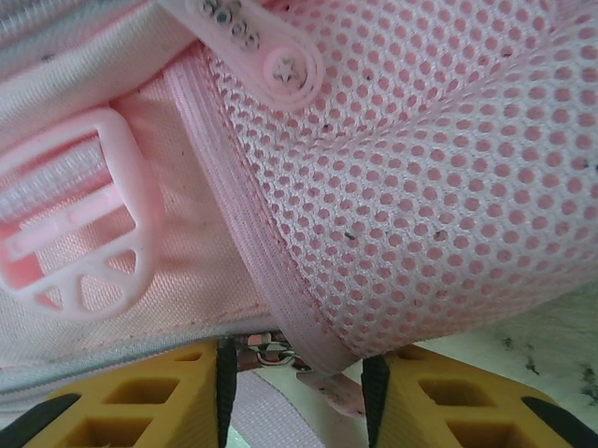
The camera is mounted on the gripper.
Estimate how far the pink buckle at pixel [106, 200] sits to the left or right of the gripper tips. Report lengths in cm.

Left 4.6 cm.

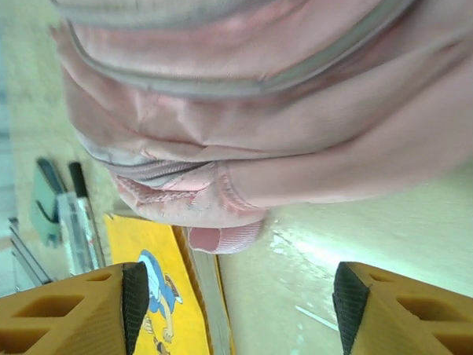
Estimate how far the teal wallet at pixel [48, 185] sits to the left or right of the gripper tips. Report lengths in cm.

Left 24.3 cm.

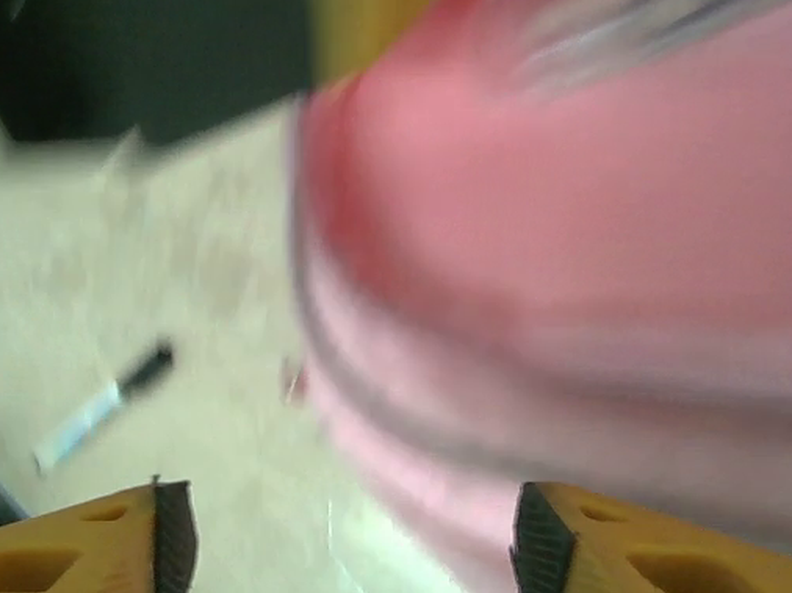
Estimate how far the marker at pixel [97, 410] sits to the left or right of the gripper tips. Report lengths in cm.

Left 16.6 cm.

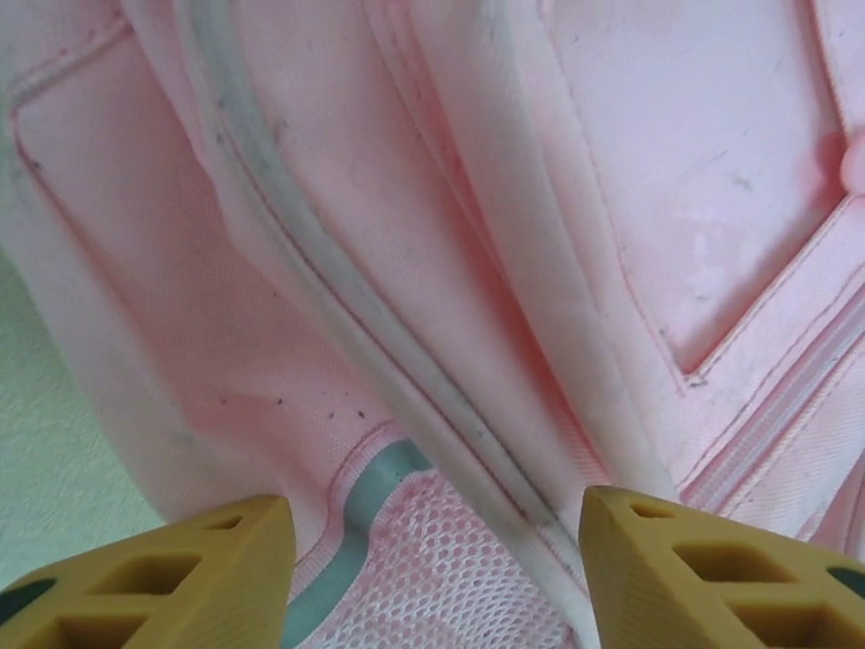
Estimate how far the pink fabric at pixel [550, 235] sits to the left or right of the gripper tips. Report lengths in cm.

Right 2.1 cm.

